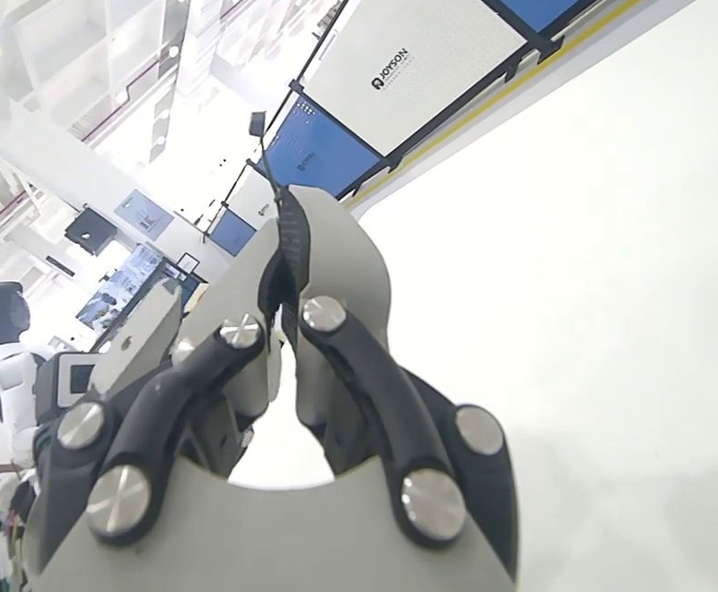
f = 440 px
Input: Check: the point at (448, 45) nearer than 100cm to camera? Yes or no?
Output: no
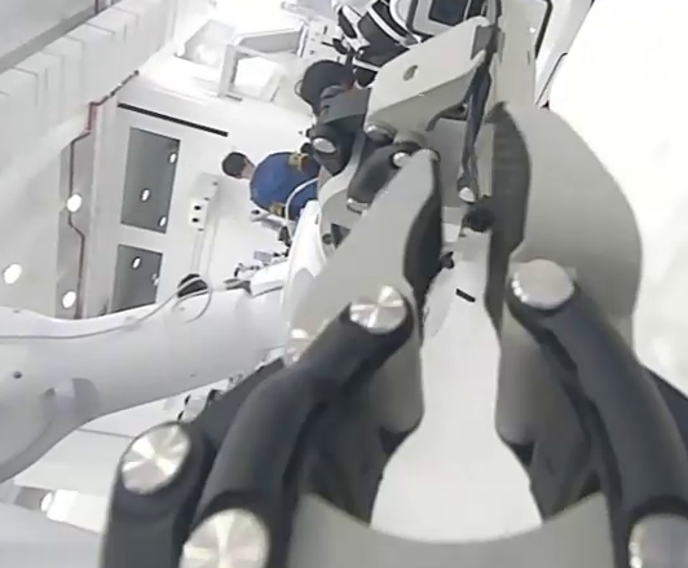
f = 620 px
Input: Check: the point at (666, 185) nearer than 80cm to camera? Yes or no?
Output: yes
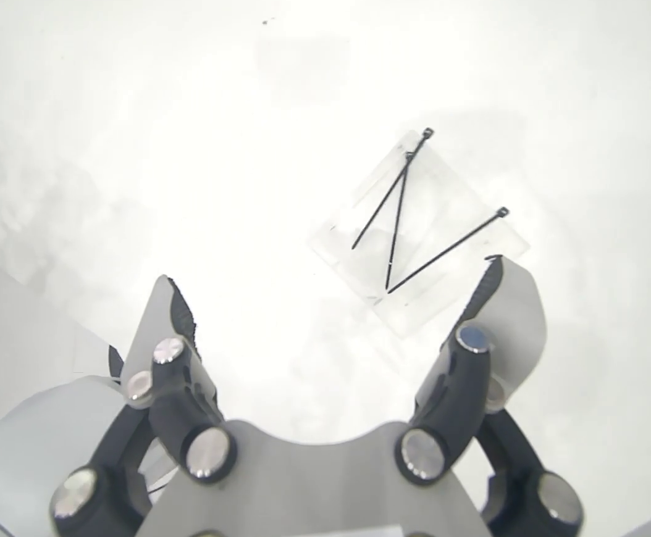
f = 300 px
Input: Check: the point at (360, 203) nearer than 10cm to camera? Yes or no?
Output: no
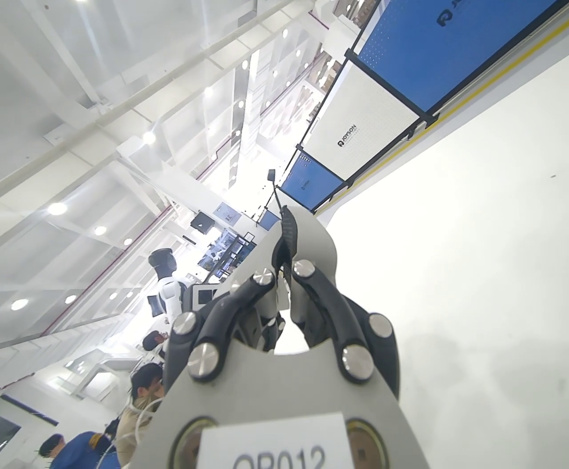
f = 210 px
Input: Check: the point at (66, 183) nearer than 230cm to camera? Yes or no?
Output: no
